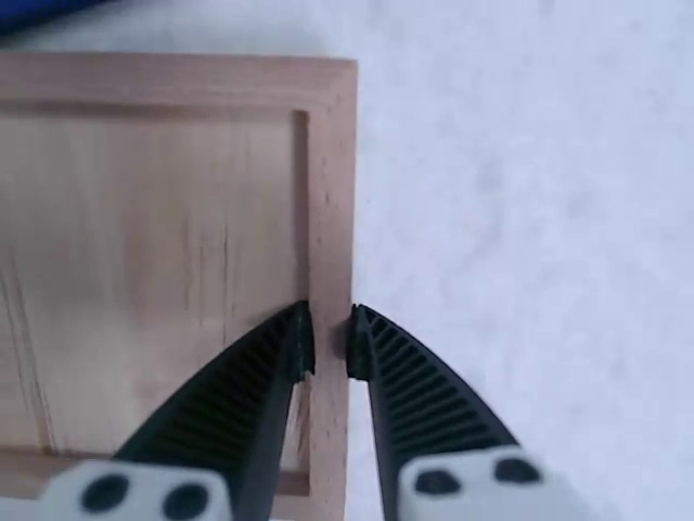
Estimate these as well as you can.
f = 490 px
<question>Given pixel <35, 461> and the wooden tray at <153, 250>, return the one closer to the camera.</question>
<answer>I'd say the wooden tray at <153, 250>.</answer>
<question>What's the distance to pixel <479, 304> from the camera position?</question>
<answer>Looks like 5.5 in.</answer>
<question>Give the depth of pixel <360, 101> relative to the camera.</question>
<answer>About 4.9 in.</answer>
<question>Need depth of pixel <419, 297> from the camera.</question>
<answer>I'd say 5.5 in.</answer>
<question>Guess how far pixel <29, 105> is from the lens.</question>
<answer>Close to 4.8 in.</answer>
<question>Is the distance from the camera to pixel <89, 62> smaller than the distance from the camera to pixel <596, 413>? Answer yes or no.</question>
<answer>yes</answer>
